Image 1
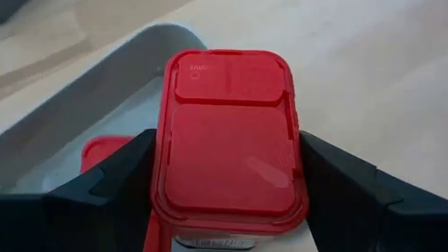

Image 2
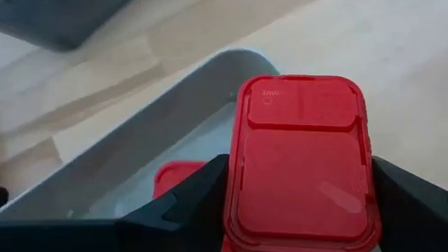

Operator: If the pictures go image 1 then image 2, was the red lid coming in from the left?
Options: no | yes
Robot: yes
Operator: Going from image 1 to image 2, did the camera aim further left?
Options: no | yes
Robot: yes
